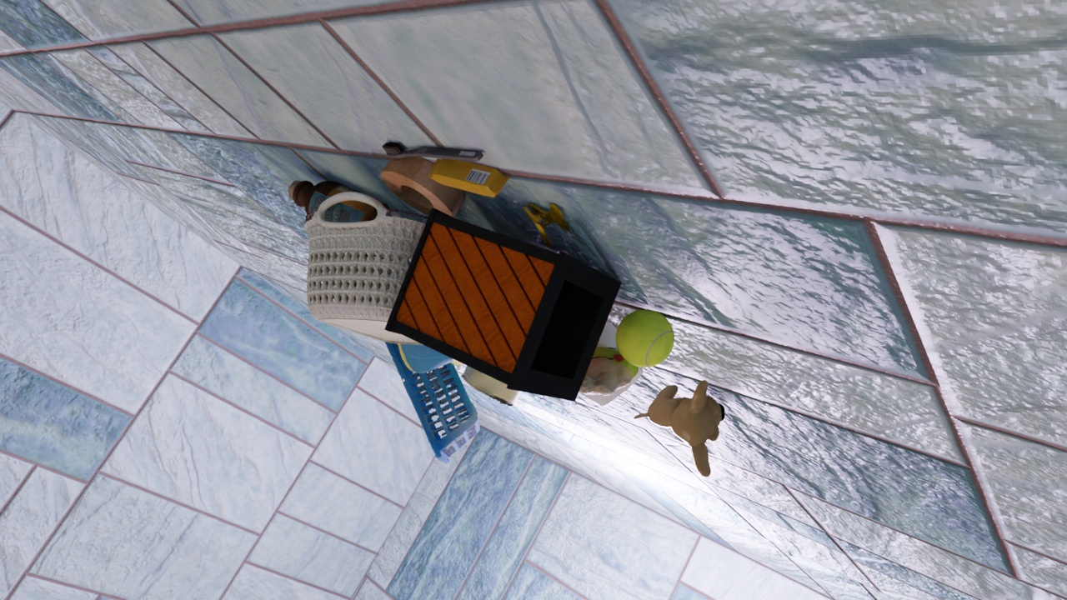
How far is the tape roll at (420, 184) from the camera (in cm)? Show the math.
Edge pixels: (389, 159), (458, 212)
Real size parallel to the image plane ≈ 9.7 cm
Size in the image = √((458 - 389)² + (212 - 159)²) = 87 px
Focal length ≈ 760 px
Depth = focal length · real size / size in the image = 760 · 9.7 / 87 = 84.7 cm
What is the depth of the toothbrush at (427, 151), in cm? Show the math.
Edge pixels: (382, 148), (484, 153)
Real size parallel to the image plane ≈ 10.3 cm
Size in the image = √((484 - 382)² + (153 - 148)²) = 102 px
Depth = focal length · real size / size in the image = 760 · 10.3 / 102 = 76.7 cm
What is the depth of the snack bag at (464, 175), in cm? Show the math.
Edge pixels: (432, 167), (504, 186)
Real size parallel to the image plane ≈ 7.4 cm
Size in the image = √((504 - 432)² + (186 - 167)²) = 74 px
Depth = focal length · real size / size in the image = 760 · 7.4 / 74 = 76.0 cm
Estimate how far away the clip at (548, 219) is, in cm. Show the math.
Edge pixels: (525, 204), (552, 247)
Real size parallel to the image plane ≈ 5.0 cm
Size in the image = √((552 - 525)² + (247 - 204)²) = 51 px
Depth = focal length · real size / size in the image = 760 · 5.0 / 51 = 74.5 cm
